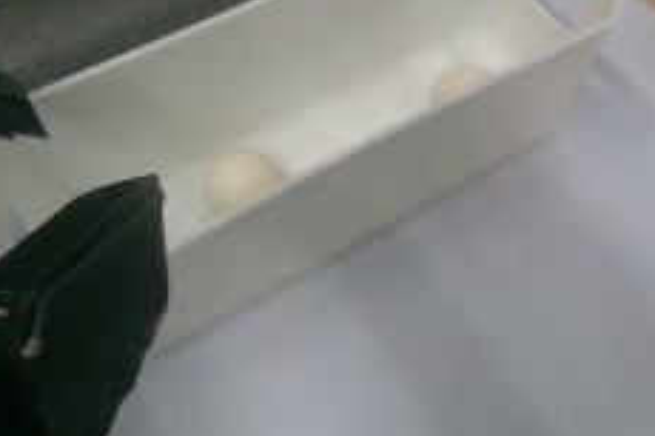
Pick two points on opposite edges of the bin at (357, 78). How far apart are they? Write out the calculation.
Real size ≈ 12.2 cm
Opposite edges: (240, 6), (367, 235)
Size in the image = √((367 - 240)² + (235 - 6)²) = 262 px
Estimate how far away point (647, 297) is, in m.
0.30
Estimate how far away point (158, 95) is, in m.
0.29
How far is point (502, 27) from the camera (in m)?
0.36
